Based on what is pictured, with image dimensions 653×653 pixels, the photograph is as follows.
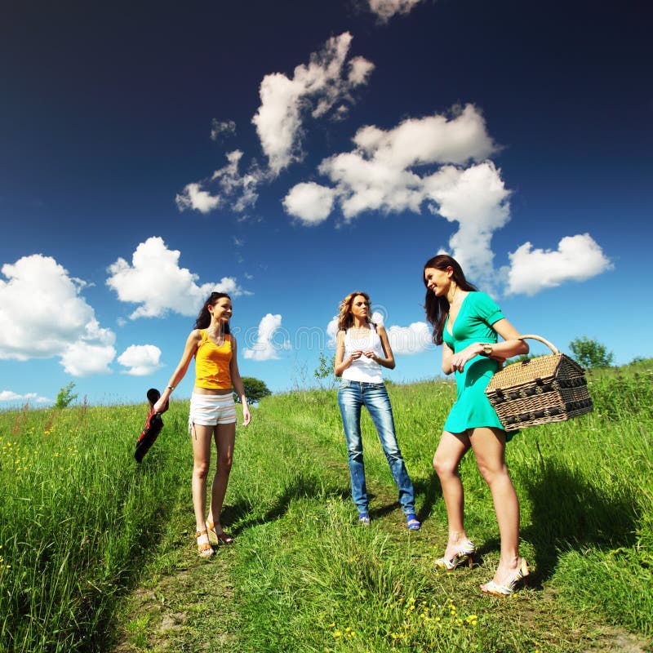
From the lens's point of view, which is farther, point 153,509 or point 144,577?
point 153,509

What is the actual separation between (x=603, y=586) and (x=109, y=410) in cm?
1536

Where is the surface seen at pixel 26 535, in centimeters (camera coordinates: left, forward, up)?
(248, 331, -173)

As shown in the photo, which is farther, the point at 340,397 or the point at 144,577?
the point at 340,397

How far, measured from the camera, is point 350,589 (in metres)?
2.64

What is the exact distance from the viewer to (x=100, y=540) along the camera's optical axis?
12.1 feet

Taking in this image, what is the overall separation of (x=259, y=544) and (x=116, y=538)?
4.42 feet

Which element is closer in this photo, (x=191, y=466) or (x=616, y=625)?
(x=616, y=625)

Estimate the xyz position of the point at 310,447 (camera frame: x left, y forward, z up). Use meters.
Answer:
(0.35, 8.74, -2.65)

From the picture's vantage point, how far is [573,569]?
9.87ft

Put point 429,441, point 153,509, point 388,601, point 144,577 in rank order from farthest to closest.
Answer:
1. point 429,441
2. point 153,509
3. point 144,577
4. point 388,601

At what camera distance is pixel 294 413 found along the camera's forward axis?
13508mm

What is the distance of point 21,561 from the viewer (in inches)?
115

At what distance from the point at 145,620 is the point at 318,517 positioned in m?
1.75

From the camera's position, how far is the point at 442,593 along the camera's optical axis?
2.80 metres

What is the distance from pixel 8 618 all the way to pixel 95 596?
24.9 inches

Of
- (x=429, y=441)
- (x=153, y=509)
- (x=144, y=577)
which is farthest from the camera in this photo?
(x=429, y=441)

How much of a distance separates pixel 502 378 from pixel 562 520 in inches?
66.7

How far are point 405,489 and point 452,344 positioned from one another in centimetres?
201

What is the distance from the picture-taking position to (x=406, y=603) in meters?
2.59

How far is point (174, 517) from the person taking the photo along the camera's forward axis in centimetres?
476

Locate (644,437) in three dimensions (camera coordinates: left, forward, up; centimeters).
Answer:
(-312, 394, -109)

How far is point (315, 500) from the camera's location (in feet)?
15.5
